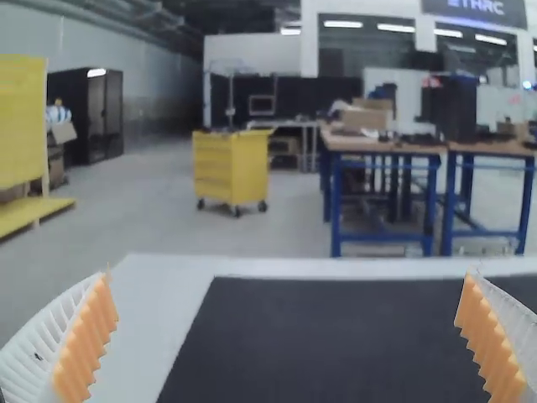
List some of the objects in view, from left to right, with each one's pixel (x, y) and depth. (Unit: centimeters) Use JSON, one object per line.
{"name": "cardboard box", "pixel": [7, 196], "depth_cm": 466.8}
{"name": "yellow wooden panel", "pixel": [15, 215], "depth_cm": 408.5}
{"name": "yellow wooden panel", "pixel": [23, 79], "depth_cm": 405.3}
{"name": "cardboard box", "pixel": [56, 169], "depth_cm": 569.1}
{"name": "cardboard box", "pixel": [61, 133], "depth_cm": 575.7}
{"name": "black server cabinet", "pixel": [93, 96], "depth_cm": 696.5}
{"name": "yellow tool cart", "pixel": [232, 169], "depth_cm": 465.4}
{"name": "black mat", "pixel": [248, 341], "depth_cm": 73.5}
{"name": "cardboard box", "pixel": [282, 144], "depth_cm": 776.8}
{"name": "blue workbench", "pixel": [336, 153], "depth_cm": 316.8}
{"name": "cardboard box", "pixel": [357, 120], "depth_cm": 390.1}
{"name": "cardboard box", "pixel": [374, 104], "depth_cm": 429.7}
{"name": "blue workbench", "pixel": [457, 222], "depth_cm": 405.7}

